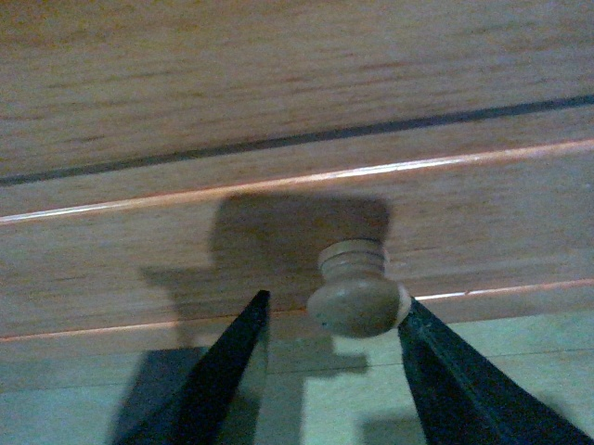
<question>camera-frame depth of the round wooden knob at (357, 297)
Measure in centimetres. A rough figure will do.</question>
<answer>approximately 8 centimetres</answer>
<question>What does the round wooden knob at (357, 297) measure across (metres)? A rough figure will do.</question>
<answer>approximately 0.02 metres</answer>
